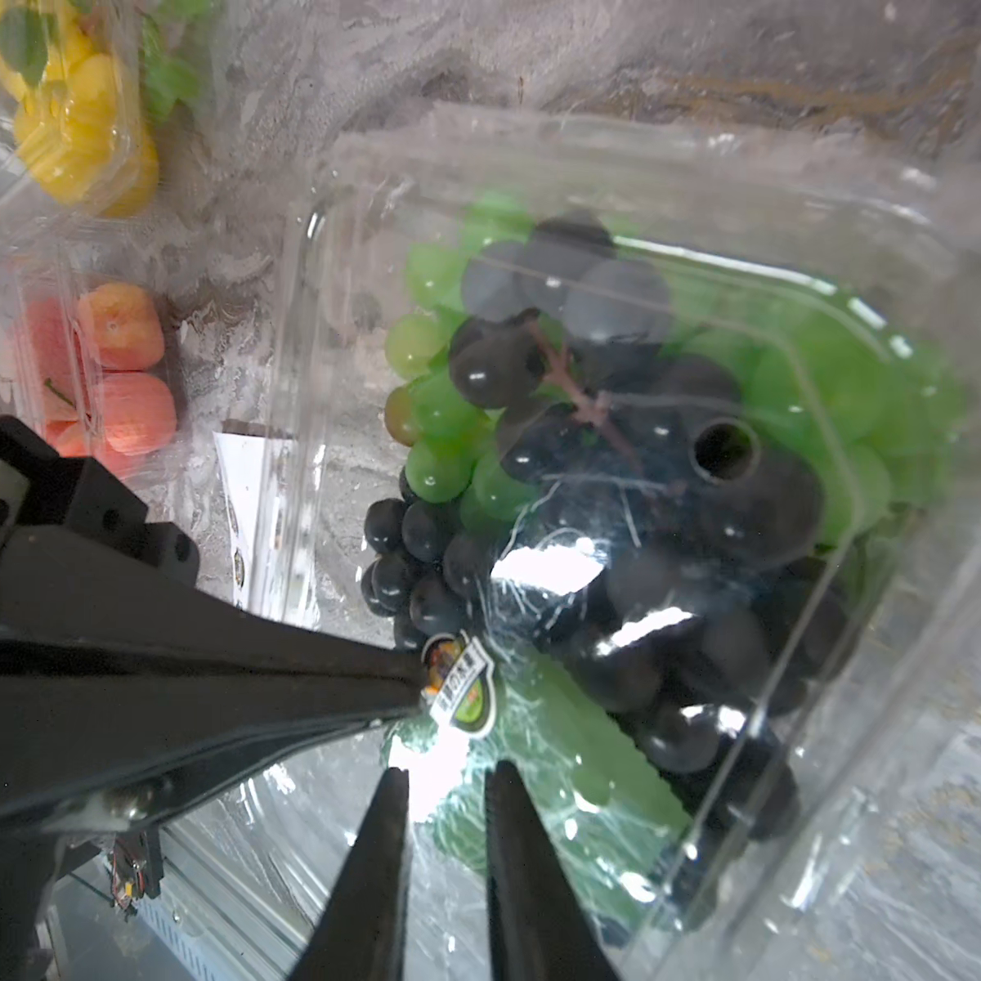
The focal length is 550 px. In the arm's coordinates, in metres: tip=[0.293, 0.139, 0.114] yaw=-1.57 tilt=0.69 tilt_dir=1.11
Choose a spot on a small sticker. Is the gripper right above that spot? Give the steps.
Small sticker: pixel (461, 683)
Where the gripper would land: (646, 605)
Offset right in the image ≈ -0.017 m
Offset up in the image ≈ 0.003 m
Image right, in the arm's axes = (cos(yaw), sin(yaw)) = (cos(-1.57), sin(-1.57)) = (0.001, -1.000)
Image up, in the arm's axes = (-sin(yaw), cos(yaw)) = (1.000, 0.001)
Move = offset right × image right + offset up × image up = -0.017 × (0.001, -1.000) + 0.003 × (1.000, 0.001) = (0.003, 0.017) m
New position = tip + move = (0.293, 0.139) + (0.003, 0.017) = (0.296, 0.156) m
Length of the move = √(0.003² + 0.017²) = 0.017 m
Lined up (within 0.02 m)? 0.017 < 0.02, so yes
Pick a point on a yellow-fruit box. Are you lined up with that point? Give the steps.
Yellow-fruit box: pixel (74, 111)
Where the gripper would land: (646, 605)
Offset right in the image ≈ -0.254 m
Offset up in the image ≈ 0.178 m
Image right, in the arm's axes = (cos(yaw), sin(yaw)) = (cos(-1.57), sin(-1.57)) = (0.001, -1.000)
Image up, in the arm's axes = (-sin(yaw), cos(yaw)) = (1.000, 0.001)
Move = offset right × image right + offset up × image up = -0.254 × (0.001, -1.000) + 0.178 × (1.000, 0.001) = (0.178, 0.254) m
New position = tip + move = (0.293, 0.139) + (0.178, 0.254) = (0.471, 0.393) m
Length of the move = √(0.178² + 0.254²) = 0.310 m
Lined up (within 0.02 m)? 0.310 ≥ 0.02, so no
